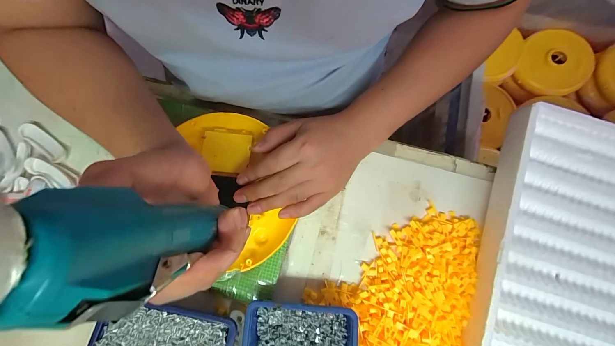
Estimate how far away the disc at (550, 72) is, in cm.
70.1
